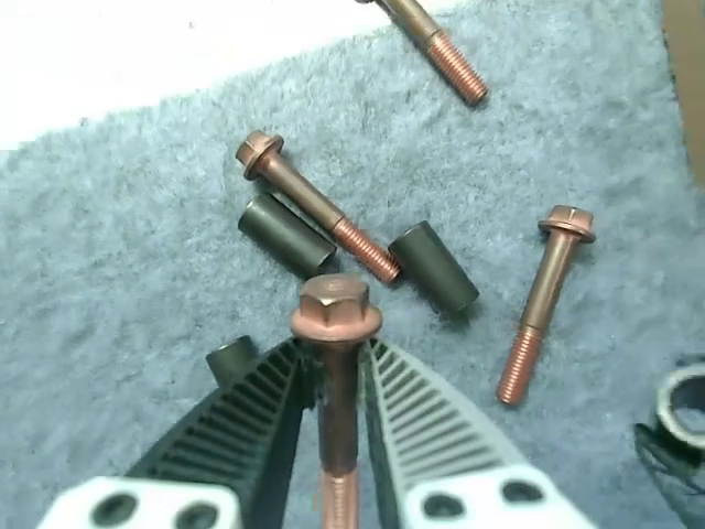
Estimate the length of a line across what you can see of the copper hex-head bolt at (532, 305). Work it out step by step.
Real span: about 6.8 cm
Endpoints: (499, 381), (577, 208)
Span in the image = sqrt((577 - 499)^2 + (381 - 208)^2) = 190 px
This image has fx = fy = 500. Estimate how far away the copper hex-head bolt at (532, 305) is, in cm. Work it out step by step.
Depth = focal length * real span / span in the image = 500 * 6.8 / 190 = 17.9 cm
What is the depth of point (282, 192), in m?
0.185
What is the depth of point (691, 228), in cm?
18.6
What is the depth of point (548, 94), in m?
0.191
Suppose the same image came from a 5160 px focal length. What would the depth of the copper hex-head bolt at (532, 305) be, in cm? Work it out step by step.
Depth = focal length * real span / span in the image = 5160 * 6.8 / 190 = 184.7 cm
